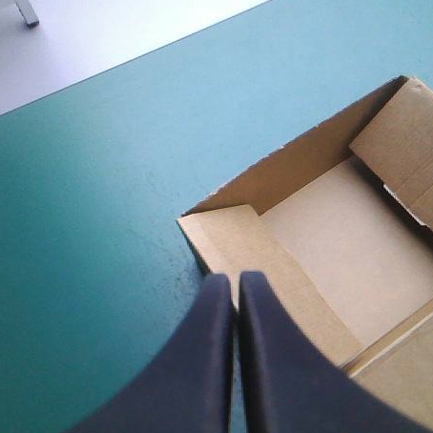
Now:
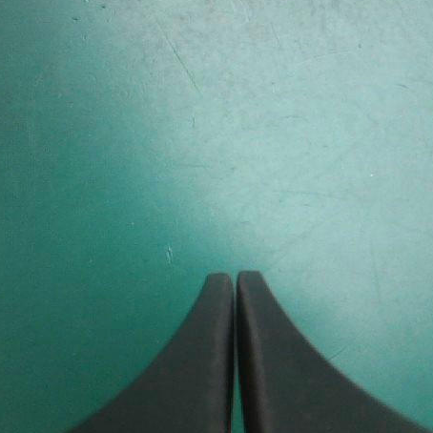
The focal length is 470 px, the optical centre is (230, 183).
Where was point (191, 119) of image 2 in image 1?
out of view
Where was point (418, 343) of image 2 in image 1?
out of view
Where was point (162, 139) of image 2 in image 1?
out of view
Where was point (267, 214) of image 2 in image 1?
out of view
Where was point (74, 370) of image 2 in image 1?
out of view
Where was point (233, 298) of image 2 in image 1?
on the gripper
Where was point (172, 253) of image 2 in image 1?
out of view
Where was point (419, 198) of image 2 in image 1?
out of view
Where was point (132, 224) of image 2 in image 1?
out of view
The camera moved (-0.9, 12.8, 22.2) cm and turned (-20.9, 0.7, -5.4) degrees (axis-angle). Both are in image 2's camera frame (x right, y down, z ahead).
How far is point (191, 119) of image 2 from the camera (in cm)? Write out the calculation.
Match in image 1: out of view, so can't triangulate
Depth by eye ≈ 24.8 cm
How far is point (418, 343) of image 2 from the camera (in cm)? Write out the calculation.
Match in image 1: out of view, so can't triangulate
Depth by eye ≈ 22.7 cm
